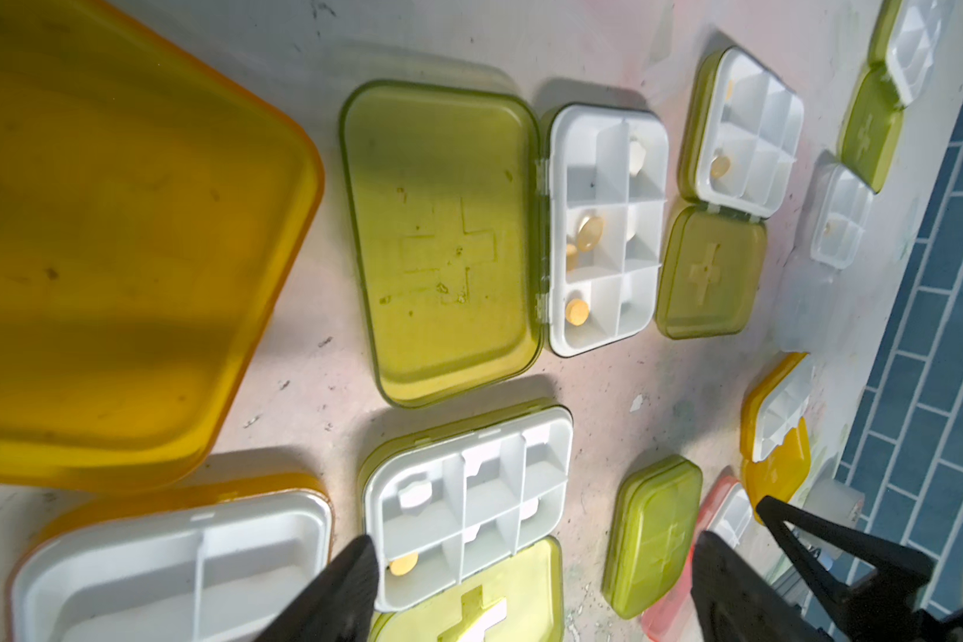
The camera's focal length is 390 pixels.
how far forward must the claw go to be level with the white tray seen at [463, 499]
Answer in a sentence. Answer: The white tray seen at [463, 499] lies ahead of the gripper tips, along the gripper axis, by 5.2 cm.
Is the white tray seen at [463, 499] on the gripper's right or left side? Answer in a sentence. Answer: In the photo, the white tray seen at [463, 499] is found to the left of the gripper.
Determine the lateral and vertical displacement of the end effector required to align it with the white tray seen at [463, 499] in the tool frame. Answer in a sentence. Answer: To line the gripper up with the white tray seen at [463, 499] in its own frame, it should move 3.0 cm left and 4.9 cm down.
